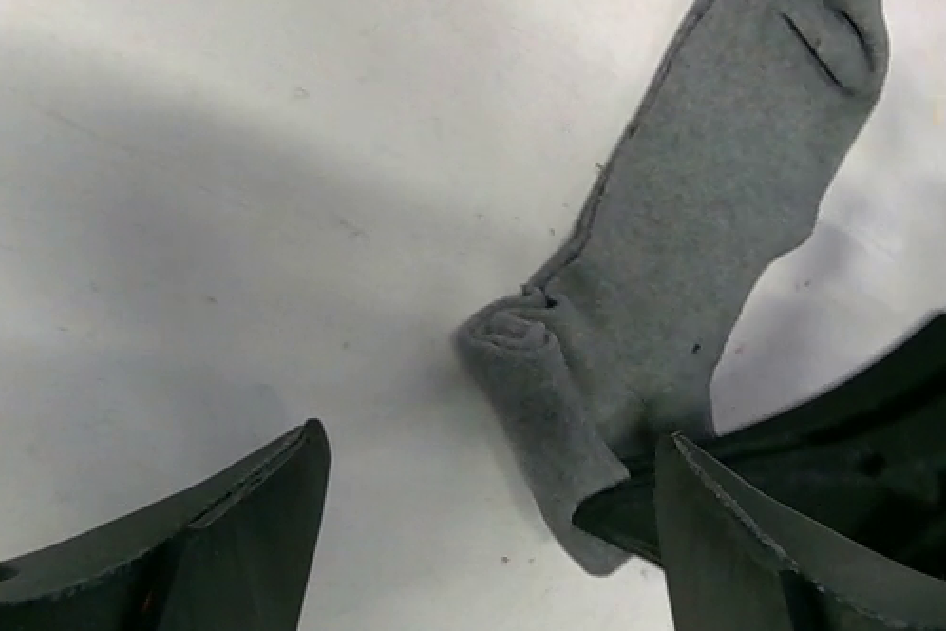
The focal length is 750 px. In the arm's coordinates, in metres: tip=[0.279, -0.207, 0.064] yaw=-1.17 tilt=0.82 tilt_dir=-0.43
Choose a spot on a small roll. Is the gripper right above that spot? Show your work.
Small roll: pixel (523, 344)
Spot straight below the gripper: (365, 366)
Gap right in the picture ≈ 0.041 m
Gap up in the picture ≈ 0.000 m
Picture right, in the arm's axes = (cos(yaw), sin(yaw)) = (cos(-1.17), sin(-1.17)) = (0.390, -0.921)
Picture up, in the arm's axes = (-sin(yaw), cos(yaw)) = (0.921, 0.390)
Move = gap right × picture right + gap up × picture up = 0.041 × (0.390, -0.921) + 0.000 × (0.921, 0.390) = (0.016, -0.038) m
Goal = tip + move = (0.279, -0.207) + (0.016, -0.038) = (0.295, -0.245) m
Distance to move = √(0.016² + (-0.038)²) = 0.041 m
Lined up (within 0.02 m)? 0.041 ≥ 0.02, so no
